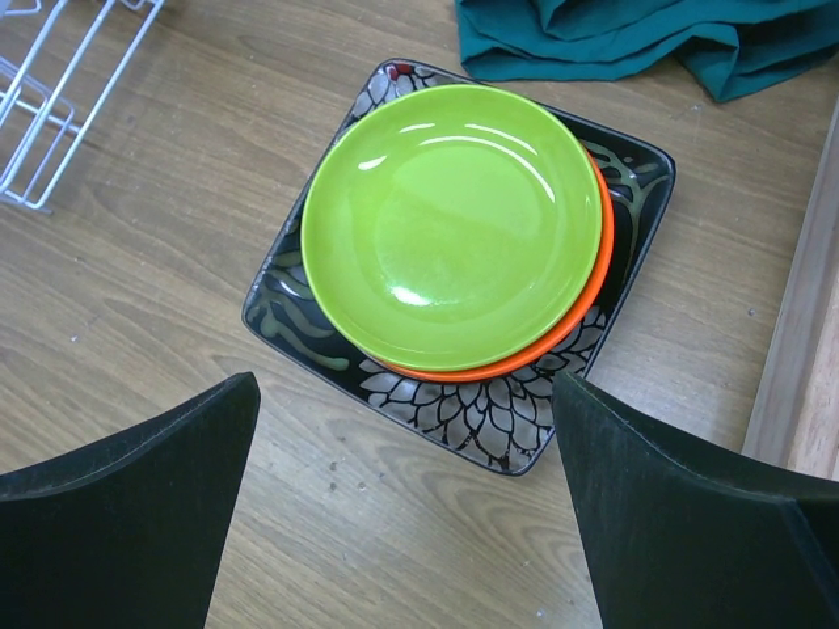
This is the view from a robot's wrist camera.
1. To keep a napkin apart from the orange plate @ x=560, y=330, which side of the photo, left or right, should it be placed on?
left
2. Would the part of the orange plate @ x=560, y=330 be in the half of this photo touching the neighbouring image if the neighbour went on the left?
no
